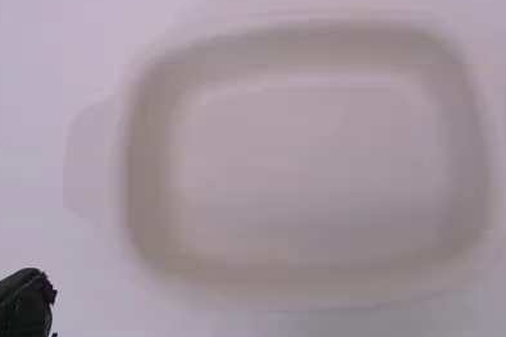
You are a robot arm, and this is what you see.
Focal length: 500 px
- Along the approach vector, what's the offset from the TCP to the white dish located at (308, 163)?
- 16.7 centimetres
